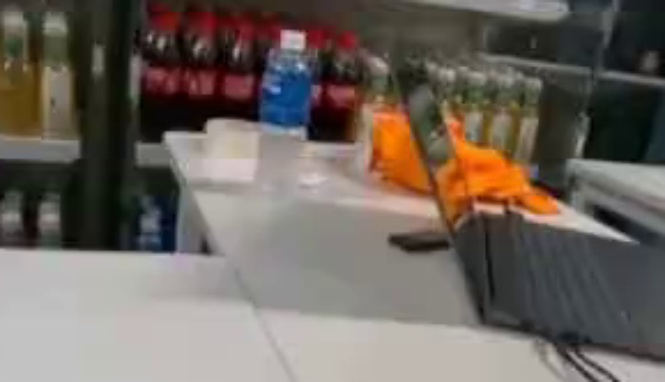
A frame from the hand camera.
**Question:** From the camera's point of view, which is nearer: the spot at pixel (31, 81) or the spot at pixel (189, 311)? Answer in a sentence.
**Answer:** Of the spot at pixel (31, 81) and the spot at pixel (189, 311), the lower depth value goes to the spot at pixel (189, 311).

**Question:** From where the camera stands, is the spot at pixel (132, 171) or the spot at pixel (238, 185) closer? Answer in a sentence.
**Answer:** Of the spot at pixel (132, 171) and the spot at pixel (238, 185), the one in front from the camera's view is the spot at pixel (238, 185).

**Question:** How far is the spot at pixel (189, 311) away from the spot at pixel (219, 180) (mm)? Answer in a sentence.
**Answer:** Taking depth into account, the spot at pixel (189, 311) and the spot at pixel (219, 180) are 439 mm apart.

